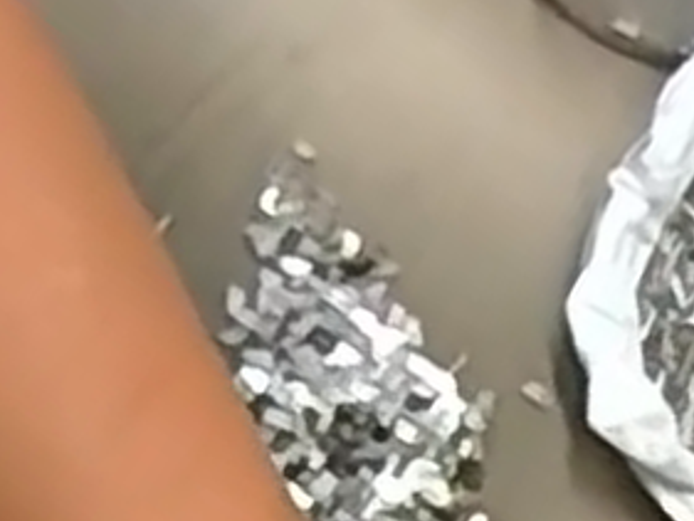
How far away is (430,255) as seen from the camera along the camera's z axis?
403mm

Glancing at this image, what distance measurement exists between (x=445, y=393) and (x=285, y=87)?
82mm

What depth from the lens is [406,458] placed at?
1.254 ft

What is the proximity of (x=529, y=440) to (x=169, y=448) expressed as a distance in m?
0.115

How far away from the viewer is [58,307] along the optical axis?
0.958ft

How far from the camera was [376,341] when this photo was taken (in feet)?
1.294

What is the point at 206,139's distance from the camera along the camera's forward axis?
16.50 inches

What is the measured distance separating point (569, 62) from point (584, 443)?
0.320ft

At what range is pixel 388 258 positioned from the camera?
403 millimetres

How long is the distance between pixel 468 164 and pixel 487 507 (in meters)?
0.079

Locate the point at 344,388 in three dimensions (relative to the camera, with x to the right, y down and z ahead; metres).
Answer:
(0.000, 0.027, 0.389)

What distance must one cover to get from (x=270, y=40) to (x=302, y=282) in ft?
0.200

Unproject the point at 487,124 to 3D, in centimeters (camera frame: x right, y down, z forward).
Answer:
(3.2, -3.1, 41.8)

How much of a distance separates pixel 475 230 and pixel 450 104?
33 millimetres

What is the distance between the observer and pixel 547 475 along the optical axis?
0.383m

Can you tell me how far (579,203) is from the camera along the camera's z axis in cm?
40.9

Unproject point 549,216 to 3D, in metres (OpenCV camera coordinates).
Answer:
(0.044, -0.010, 0.406)

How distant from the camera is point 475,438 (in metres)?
0.387
